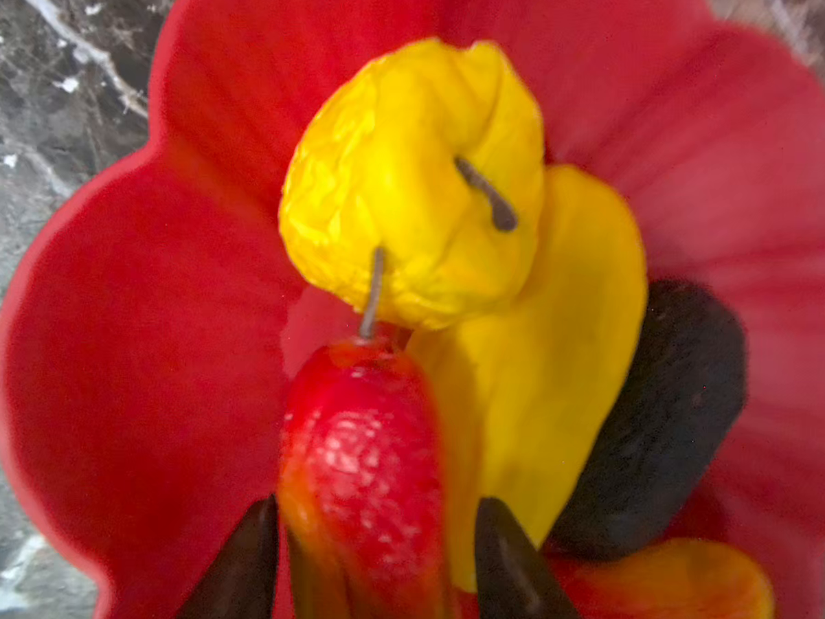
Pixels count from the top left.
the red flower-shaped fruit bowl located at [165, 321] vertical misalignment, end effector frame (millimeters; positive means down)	-20
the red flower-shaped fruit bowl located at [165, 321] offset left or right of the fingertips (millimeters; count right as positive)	-51
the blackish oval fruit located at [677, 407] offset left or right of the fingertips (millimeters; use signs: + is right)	92
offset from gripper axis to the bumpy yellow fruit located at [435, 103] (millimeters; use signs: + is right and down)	(14, -70)
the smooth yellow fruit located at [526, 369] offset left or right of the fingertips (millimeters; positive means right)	40
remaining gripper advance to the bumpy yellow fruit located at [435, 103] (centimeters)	3.7
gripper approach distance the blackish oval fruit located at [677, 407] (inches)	1.6
